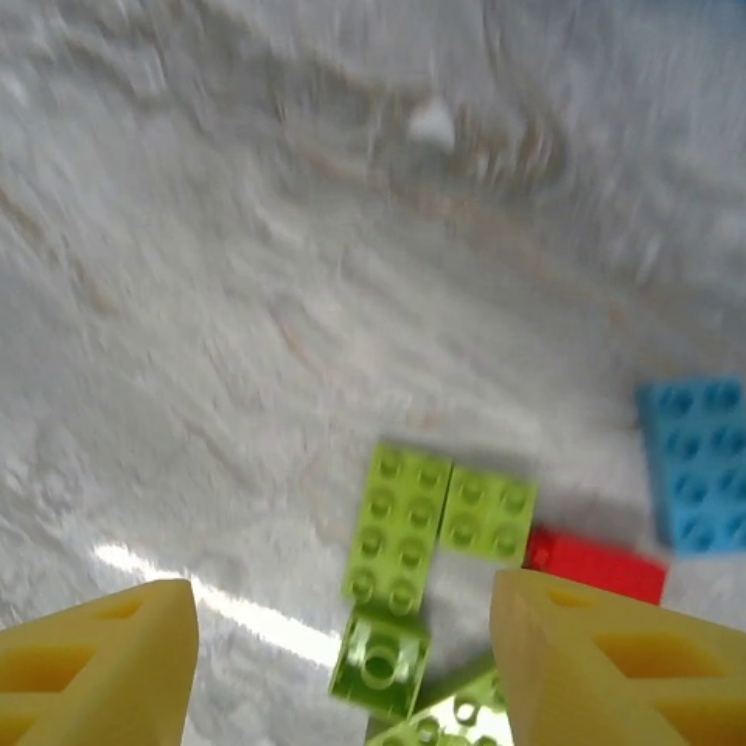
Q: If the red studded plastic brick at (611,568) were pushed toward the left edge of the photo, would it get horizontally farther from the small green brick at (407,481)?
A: no
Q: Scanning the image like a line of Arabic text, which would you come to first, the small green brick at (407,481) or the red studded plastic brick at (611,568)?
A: the red studded plastic brick
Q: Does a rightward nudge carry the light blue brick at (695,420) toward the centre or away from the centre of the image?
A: away from the centre
